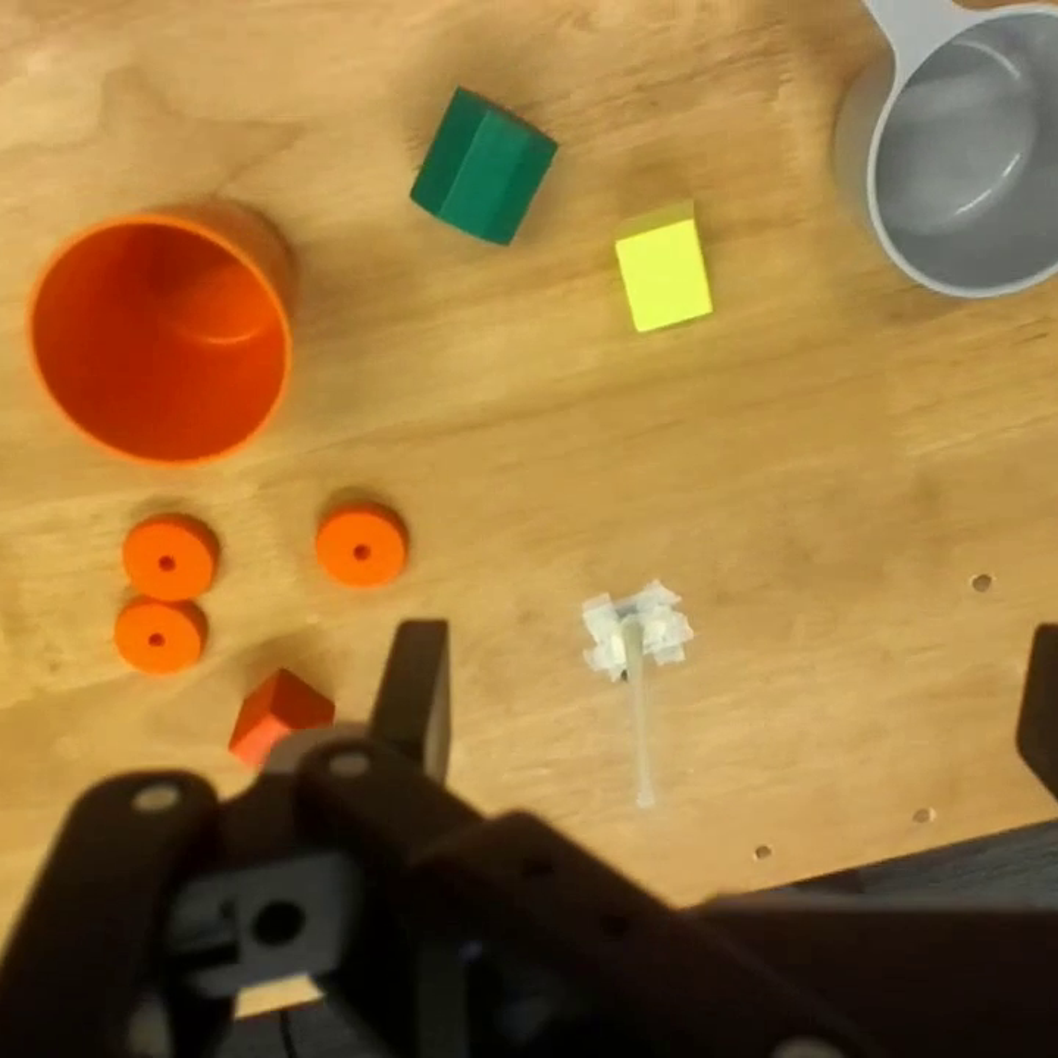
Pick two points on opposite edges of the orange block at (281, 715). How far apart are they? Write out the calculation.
Actual span ≈ 4.2 cm
Edge pixels: (235, 756), (312, 689)
Apparent span = √((312 - 235)² + (756 - 689)²) = 102 px
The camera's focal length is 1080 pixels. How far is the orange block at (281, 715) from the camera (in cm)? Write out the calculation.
Depth = focal length · actual span / apparent span = 1080 · 4.2 / 102 = 44.5 cm
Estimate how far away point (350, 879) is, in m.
0.11
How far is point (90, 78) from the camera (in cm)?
36.2
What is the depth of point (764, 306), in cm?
41.1
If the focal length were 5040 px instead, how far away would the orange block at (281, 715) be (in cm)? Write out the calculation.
Depth = focal length · actual span / apparent span = 5040 · 4.2 / 102 = 207.5 cm
